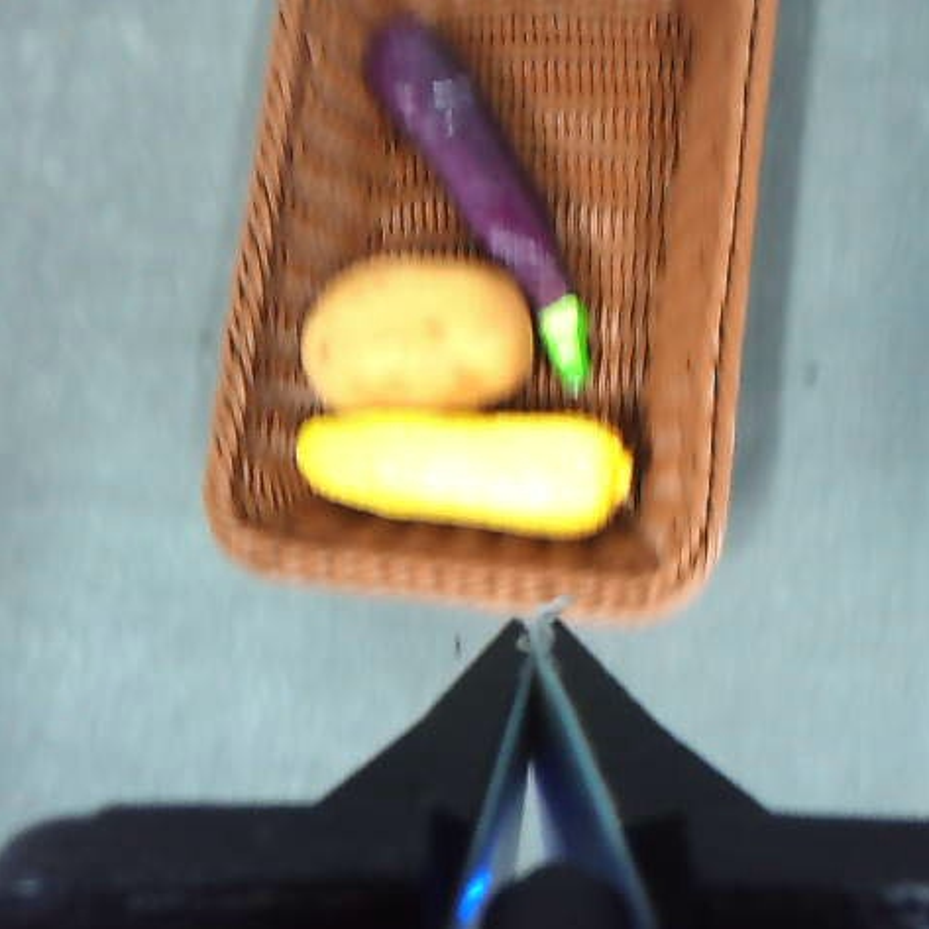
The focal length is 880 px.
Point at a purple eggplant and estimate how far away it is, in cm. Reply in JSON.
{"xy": [433, 97], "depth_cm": 35.1}
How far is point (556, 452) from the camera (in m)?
0.326
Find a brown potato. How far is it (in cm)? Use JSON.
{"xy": [405, 330], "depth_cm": 32.3}
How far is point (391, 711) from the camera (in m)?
0.375
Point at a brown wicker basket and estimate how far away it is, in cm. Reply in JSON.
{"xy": [629, 101], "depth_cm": 39.1}
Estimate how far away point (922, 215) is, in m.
0.370
